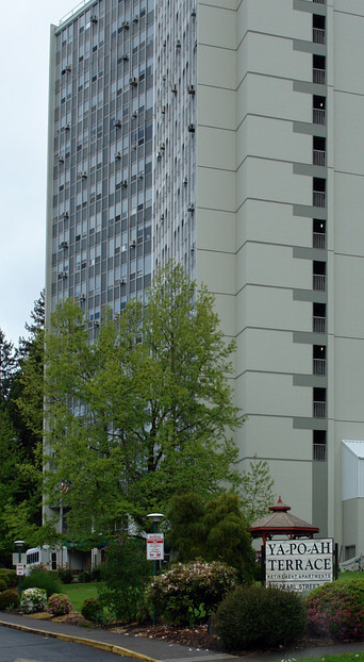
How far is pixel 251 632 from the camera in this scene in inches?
773

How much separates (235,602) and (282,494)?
38.2 metres

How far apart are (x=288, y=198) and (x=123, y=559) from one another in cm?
3529

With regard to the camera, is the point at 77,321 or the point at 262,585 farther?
the point at 77,321

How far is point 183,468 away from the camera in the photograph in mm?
47999

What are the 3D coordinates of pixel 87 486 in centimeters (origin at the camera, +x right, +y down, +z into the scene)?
(-386, 636, 4687)

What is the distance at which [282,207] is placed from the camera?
59.3m

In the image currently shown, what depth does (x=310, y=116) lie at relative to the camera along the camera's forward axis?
2356 inches

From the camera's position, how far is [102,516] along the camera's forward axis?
46970 mm

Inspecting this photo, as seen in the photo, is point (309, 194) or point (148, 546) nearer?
point (148, 546)

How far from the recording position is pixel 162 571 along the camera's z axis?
2767 centimetres

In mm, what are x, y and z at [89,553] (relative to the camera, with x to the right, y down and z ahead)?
(-6506, 15727, 81492)

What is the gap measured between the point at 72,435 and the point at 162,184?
30.2 meters

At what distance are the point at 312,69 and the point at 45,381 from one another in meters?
22.8

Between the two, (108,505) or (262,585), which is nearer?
(262,585)

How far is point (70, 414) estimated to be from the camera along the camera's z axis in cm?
4958

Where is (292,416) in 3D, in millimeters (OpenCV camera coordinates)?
(5712, 4405, 58325)

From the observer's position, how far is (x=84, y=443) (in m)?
47.1

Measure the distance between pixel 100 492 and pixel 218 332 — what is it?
1080 cm

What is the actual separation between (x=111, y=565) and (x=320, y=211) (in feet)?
118

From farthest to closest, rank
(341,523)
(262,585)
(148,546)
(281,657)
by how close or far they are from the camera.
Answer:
1. (341,523)
2. (148,546)
3. (262,585)
4. (281,657)

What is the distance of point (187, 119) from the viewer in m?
64.2

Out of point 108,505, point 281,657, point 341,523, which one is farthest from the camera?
point 341,523
